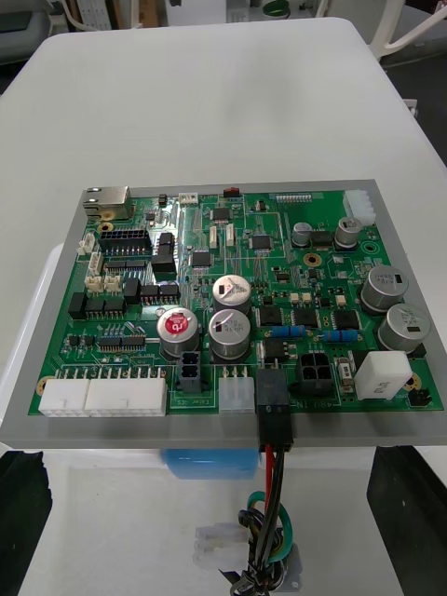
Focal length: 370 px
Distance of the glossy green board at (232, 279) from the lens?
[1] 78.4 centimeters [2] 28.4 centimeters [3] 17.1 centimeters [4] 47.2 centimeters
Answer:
3
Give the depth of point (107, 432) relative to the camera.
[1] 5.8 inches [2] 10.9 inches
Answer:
1
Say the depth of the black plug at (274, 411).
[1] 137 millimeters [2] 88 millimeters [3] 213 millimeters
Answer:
1
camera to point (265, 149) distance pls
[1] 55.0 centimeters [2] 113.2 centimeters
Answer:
1
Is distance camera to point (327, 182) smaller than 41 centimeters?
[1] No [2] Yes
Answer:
2
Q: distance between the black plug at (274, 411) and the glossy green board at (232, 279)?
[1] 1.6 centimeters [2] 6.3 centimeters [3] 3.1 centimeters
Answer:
2
